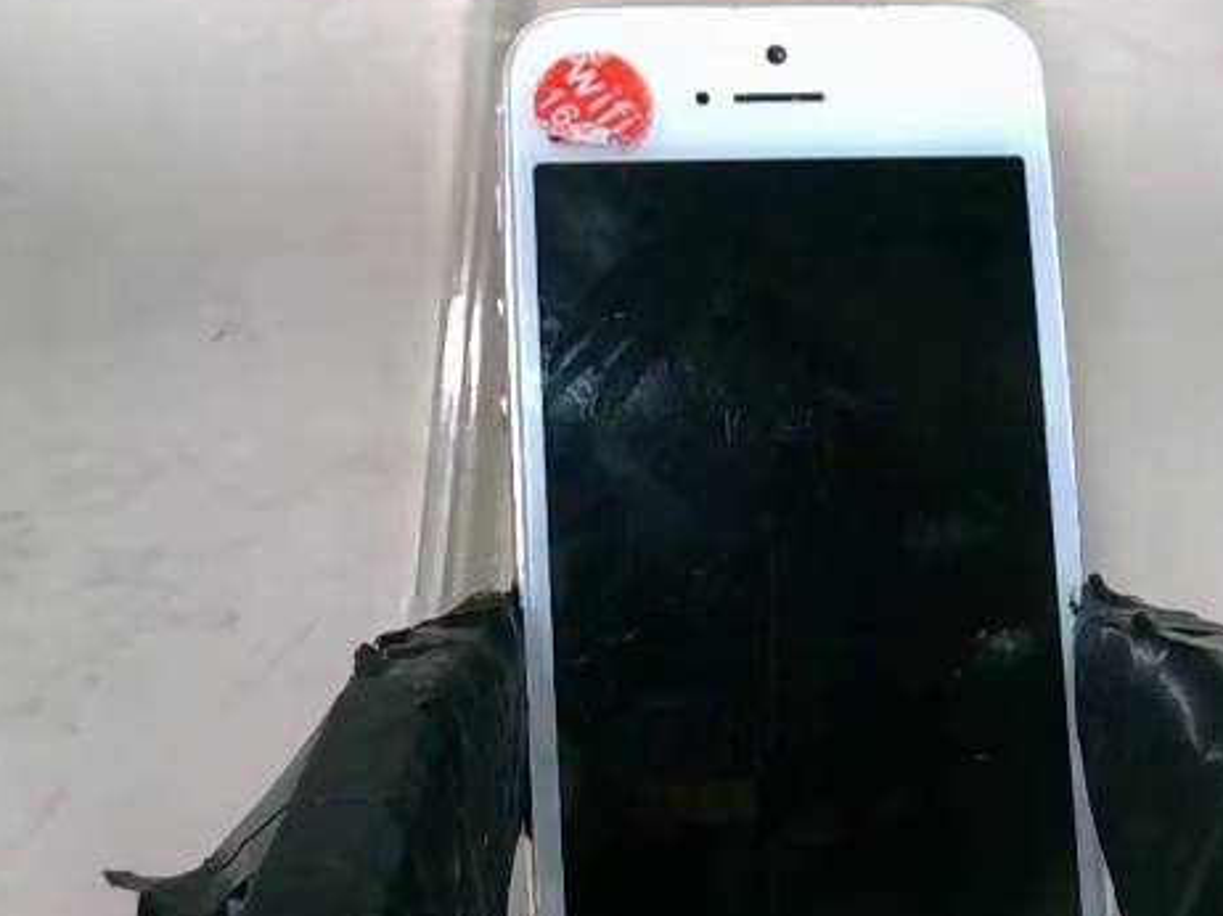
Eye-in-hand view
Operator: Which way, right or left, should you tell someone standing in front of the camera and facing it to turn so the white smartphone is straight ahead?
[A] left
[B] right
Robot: A
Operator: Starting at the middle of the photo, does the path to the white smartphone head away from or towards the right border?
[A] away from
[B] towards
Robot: B
